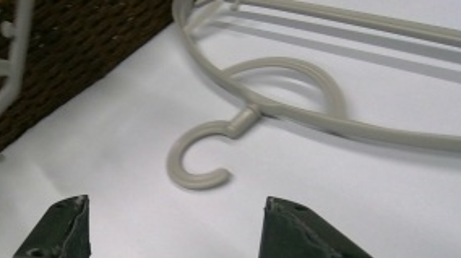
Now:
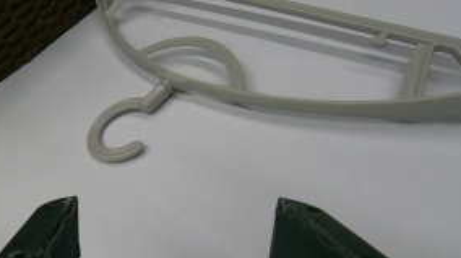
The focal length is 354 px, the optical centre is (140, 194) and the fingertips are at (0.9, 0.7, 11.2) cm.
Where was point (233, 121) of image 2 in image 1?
[328, 151]
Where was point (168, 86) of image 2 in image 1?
[255, 111]
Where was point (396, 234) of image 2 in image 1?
out of view
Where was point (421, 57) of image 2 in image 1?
out of view
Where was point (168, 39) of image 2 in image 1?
[254, 59]
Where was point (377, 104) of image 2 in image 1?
out of view
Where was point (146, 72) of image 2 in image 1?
[231, 94]
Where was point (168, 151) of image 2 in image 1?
[255, 181]
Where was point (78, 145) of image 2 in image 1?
[157, 168]
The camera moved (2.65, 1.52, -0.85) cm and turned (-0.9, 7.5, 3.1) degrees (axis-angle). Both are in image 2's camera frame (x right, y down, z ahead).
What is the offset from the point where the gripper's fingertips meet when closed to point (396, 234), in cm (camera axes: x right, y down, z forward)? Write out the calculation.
Same point in image 1: out of view, so can't triangulate
Depth ≈ 17.2 cm
Right of the camera ≈ 12.6 cm
Down from the camera ≈ 2.0 cm
Offset = (right, down, depth) - fingertips = (12.6, 2.0, 17.2) - (0.9, 0.7, 11.2) = (11.7, 1.3, 6.0) cm
Between the fingers? no
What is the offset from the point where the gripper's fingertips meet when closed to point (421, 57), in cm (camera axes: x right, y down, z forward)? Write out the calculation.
Same point in image 1: out of view, so can't triangulate
Depth ≈ 21.1 cm
Right of the camera ≈ 16.9 cm
Down from the camera ≈ -8.3 cm
Offset = (right, down, depth) - fingertips = (16.9, -8.3, 21.1) - (0.9, 0.7, 11.2) = (16.0, -9.0, 9.9) cm
Between the fingers? no
